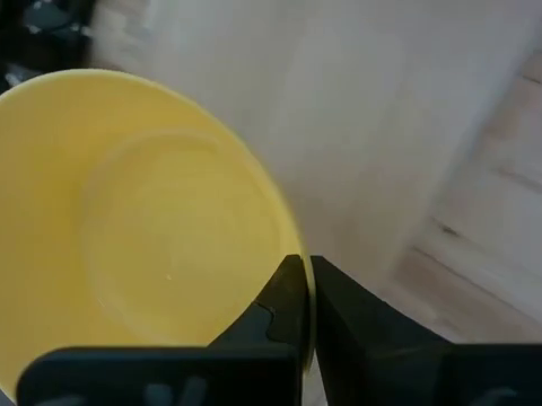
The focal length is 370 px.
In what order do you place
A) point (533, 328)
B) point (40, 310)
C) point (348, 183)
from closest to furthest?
1. point (40, 310)
2. point (533, 328)
3. point (348, 183)

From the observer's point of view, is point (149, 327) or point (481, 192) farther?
point (481, 192)

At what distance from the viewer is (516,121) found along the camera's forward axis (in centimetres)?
25.3

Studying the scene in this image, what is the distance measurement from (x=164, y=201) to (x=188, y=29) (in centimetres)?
32.2

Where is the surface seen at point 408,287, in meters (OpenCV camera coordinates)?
(0.109, 0.067, 0.291)

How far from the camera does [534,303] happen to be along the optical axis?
249 mm

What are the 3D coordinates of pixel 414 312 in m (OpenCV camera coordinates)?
(0.114, 0.087, 0.289)

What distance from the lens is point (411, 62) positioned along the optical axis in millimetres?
288

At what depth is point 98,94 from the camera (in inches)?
4.54

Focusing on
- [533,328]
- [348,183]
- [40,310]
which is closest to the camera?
[40,310]

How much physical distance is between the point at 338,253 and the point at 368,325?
260 mm

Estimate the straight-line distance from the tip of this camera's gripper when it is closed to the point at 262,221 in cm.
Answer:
3.2

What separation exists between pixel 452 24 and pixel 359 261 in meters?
0.197

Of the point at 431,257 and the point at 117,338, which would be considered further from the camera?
the point at 431,257

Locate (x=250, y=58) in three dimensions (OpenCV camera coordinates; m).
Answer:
(-0.021, -0.144, 0.363)

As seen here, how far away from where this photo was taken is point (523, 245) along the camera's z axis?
0.252m

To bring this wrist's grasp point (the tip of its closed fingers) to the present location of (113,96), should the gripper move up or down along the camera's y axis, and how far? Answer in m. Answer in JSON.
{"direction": "up", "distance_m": 0.053}

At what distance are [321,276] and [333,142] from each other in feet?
0.809

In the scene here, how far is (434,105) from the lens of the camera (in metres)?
0.280

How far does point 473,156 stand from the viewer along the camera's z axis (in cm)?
26.7

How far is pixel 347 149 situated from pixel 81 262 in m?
0.227

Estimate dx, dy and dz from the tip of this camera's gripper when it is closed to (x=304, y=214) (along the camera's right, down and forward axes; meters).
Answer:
(0.020, -0.008, 0.227)

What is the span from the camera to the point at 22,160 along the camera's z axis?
0.430 feet

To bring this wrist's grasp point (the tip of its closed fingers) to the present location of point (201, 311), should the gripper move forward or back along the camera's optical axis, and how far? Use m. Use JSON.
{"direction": "forward", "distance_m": 0.040}

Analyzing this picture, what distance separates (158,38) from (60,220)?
0.339m

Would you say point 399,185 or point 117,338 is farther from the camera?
point 399,185

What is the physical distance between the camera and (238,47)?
0.370 metres
